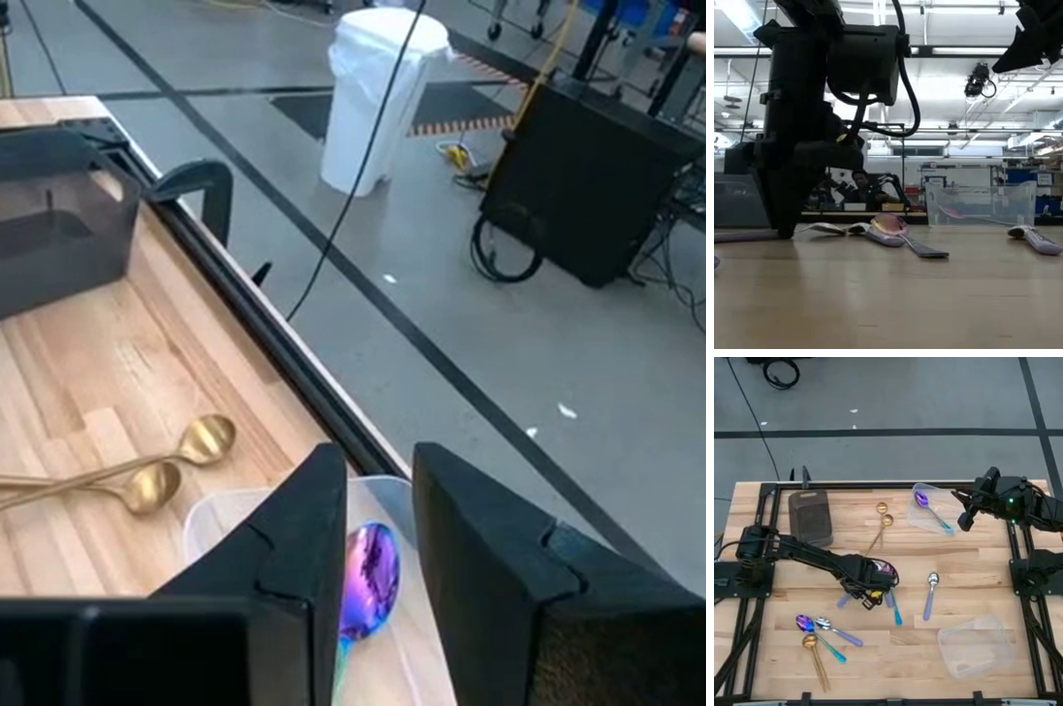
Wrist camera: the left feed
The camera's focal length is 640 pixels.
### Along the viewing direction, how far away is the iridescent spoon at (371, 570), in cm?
I'd estimate 36.4 centimeters.

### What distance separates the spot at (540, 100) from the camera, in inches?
Estimated at 86.9 inches.

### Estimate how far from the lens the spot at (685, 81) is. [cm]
237.8 centimeters or so.

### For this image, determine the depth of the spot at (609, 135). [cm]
It's about 212.1 centimeters away.

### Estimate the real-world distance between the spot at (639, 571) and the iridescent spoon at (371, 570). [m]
roughly 0.315 meters

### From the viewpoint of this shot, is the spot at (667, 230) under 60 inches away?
no

